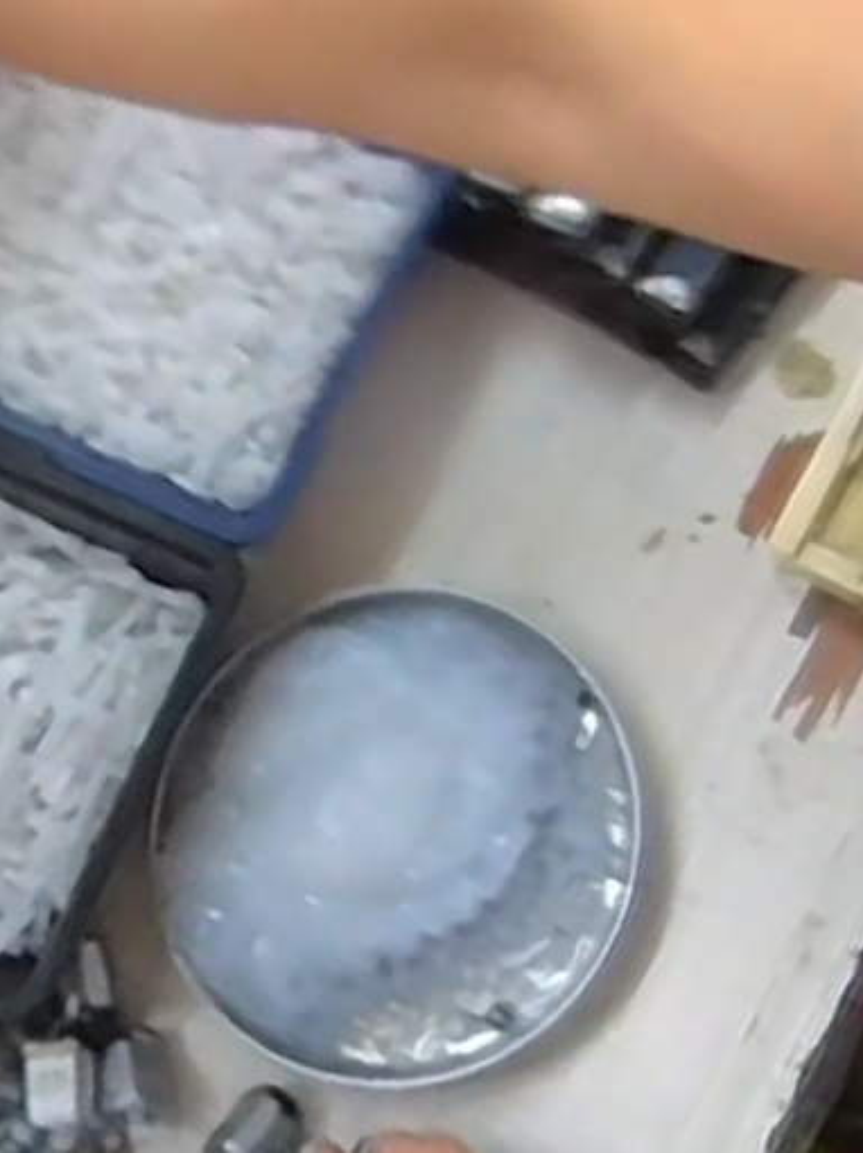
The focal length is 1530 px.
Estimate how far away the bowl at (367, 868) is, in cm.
46.0
